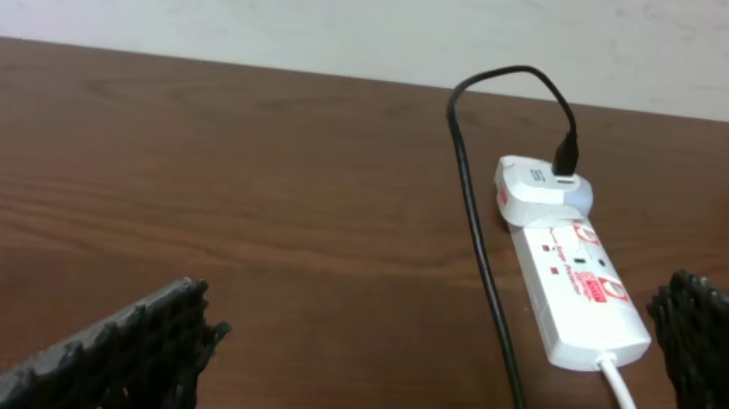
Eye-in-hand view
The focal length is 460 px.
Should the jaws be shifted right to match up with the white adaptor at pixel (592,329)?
Yes.

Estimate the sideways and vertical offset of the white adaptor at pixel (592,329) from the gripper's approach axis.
Right 4.0 inches / down 5.4 inches.

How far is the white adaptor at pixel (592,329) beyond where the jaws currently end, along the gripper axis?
5.3 inches.

